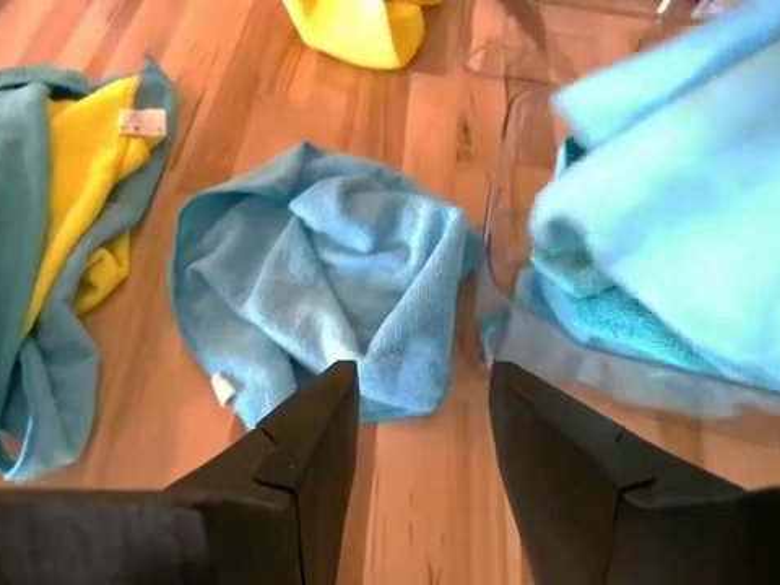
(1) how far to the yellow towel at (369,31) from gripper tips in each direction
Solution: 0.9 inches left, 4.5 inches up and 15.7 inches forward.
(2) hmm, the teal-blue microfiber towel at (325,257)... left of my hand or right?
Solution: Left.
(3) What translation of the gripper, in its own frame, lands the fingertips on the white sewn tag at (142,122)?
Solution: 7.4 inches left, 1.8 inches up and 12.0 inches forward.
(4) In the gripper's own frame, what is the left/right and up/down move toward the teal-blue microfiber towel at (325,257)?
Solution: 2.0 inches left and 1.6 inches down.
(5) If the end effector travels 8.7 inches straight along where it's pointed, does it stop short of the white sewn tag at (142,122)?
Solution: Yes.
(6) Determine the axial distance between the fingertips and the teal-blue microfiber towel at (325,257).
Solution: 9.8 inches.
